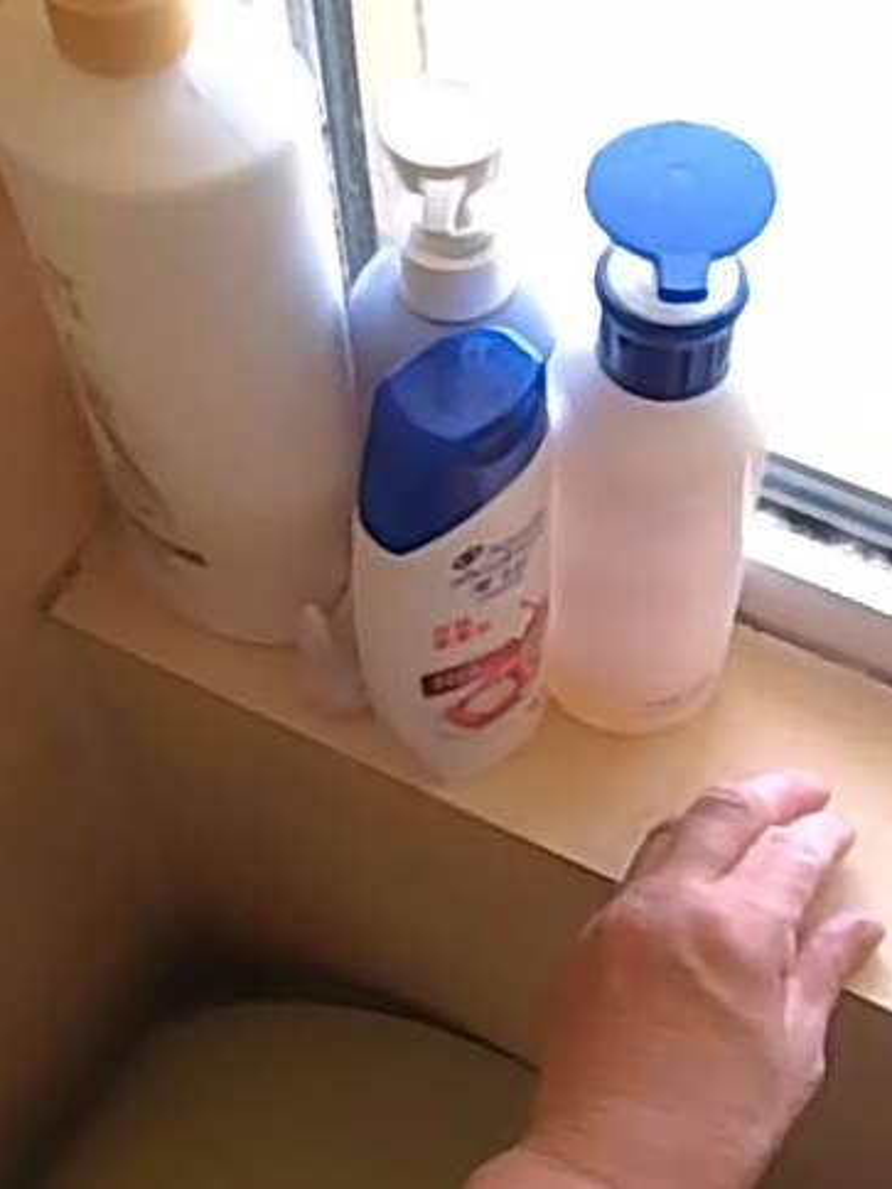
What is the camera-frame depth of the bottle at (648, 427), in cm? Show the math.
Edges: (671, 119), (640, 735)
True span across the view ≈ 17.4 cm
Span in pixels = √((671 - 640)² + (735 - 119)²) = 617 px
Focal length ≈ 1630 px
Depth = focal length × true span / span in pixels = 1630 × 17.4 / 617 = 46.0 cm
